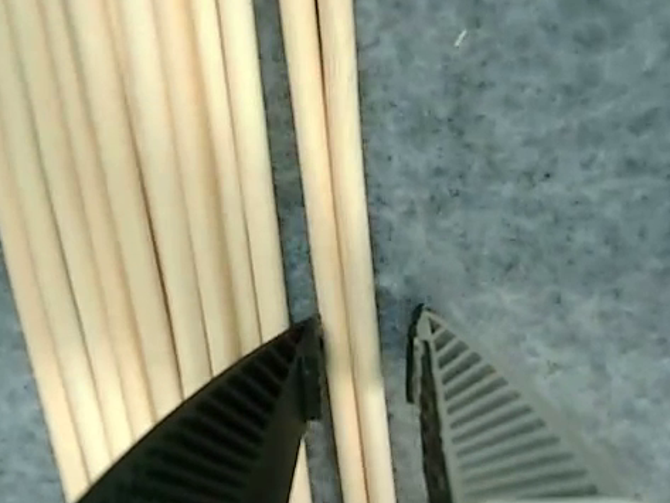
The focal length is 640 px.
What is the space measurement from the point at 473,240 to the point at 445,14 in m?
0.038

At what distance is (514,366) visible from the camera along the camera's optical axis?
4.71 inches

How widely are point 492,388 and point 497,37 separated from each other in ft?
0.180

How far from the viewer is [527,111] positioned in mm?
103

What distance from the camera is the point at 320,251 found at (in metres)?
0.113

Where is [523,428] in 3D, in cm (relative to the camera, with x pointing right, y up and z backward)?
(2.7, -2.5, -9.1)

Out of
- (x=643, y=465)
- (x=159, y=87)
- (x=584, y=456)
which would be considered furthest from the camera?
(x=643, y=465)

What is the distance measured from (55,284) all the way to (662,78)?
0.110m

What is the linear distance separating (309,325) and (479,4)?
0.061 meters

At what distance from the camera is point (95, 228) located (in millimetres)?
115

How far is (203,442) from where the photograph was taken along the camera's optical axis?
9.4 centimetres

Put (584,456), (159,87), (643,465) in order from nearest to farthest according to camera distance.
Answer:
(584,456)
(159,87)
(643,465)

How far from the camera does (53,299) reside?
122 mm

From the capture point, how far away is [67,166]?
0.368 ft

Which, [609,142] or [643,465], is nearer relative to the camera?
[609,142]

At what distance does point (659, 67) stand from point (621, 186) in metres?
0.020

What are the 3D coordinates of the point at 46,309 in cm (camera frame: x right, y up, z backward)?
(-5.4, -1.1, -12.3)

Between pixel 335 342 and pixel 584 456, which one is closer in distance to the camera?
pixel 584 456

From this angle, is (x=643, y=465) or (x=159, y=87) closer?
(x=159, y=87)

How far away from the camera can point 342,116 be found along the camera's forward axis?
0.339 ft

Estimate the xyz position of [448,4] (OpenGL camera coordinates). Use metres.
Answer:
(0.018, 0.038, -0.098)

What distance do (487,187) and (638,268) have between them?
0.101 feet

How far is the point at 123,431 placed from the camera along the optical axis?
130mm
